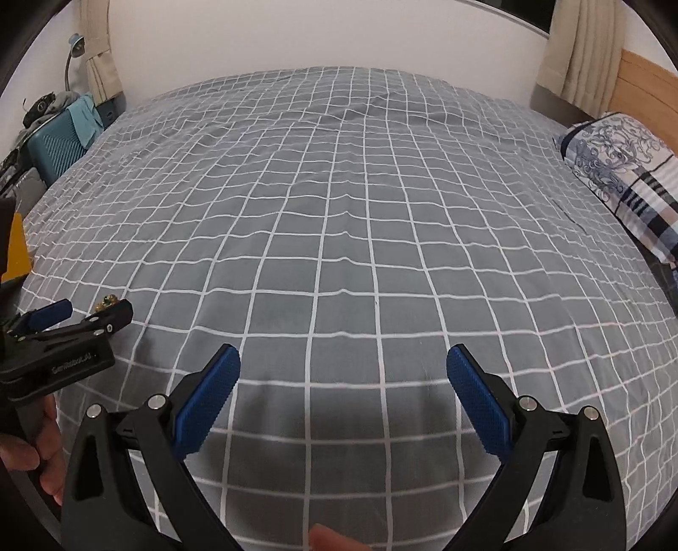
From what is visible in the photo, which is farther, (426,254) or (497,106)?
(497,106)

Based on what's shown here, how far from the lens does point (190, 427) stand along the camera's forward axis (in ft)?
0.197

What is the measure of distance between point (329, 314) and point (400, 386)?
7.3cm

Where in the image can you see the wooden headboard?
(648,89)

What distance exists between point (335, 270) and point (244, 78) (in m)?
0.866

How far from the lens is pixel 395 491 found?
11.5 centimetres

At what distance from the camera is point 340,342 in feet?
0.583

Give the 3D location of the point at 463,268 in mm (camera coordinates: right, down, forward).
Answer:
(113, -8, 234)

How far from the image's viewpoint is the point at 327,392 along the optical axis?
0.154 m

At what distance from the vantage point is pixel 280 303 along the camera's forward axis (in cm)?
19.7

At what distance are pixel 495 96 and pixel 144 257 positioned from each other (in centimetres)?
113.4

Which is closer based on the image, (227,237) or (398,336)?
(398,336)

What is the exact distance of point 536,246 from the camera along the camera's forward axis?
261mm

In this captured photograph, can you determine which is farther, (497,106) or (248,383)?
(497,106)

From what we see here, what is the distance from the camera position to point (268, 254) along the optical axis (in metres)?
0.232

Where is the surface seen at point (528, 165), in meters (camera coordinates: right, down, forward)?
(0.408, -0.248, 0.444)

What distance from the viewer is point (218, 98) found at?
592mm

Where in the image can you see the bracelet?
[108, 301]

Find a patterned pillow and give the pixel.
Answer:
[627,178]

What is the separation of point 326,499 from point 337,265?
182 millimetres
